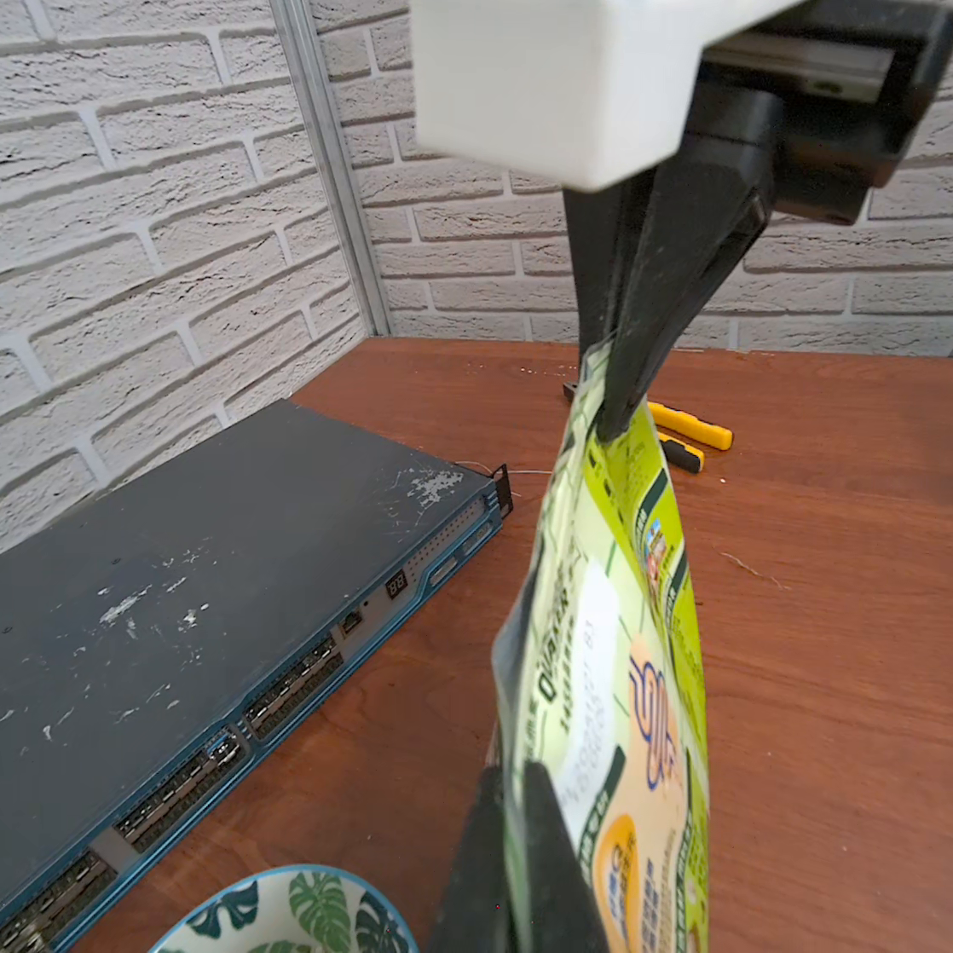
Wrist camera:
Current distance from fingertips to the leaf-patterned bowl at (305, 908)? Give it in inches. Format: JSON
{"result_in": 7.3}
